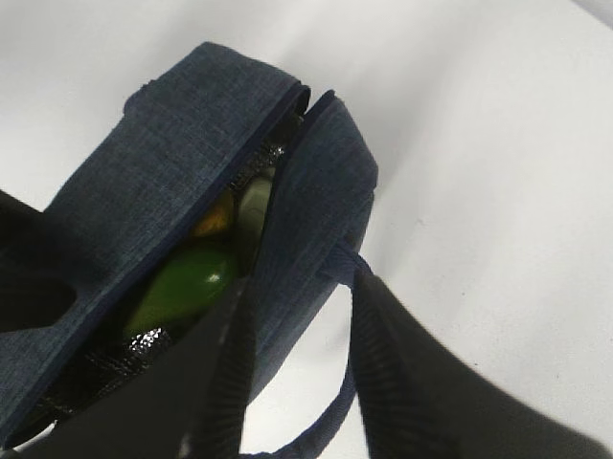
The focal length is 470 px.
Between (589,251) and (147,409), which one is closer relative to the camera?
(147,409)

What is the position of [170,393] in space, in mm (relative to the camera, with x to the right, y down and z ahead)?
(-21, 27, 71)

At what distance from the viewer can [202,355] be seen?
82mm

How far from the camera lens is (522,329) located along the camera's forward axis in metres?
0.404

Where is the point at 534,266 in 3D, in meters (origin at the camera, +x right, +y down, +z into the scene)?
(0.196, 0.048, 0.410)

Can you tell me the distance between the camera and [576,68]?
16.95 inches

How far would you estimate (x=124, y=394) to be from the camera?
7.1cm

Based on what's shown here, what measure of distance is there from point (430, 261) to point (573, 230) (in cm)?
12.8

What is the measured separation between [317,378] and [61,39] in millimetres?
375

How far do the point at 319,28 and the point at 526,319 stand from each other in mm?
316

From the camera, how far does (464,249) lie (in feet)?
1.349

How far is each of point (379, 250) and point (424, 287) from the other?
50mm

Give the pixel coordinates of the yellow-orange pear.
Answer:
(215, 218)

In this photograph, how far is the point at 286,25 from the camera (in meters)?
0.432

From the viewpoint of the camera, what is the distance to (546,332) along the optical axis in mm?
404

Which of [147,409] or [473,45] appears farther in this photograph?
[473,45]

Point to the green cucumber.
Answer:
(183,288)

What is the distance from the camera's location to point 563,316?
405 millimetres
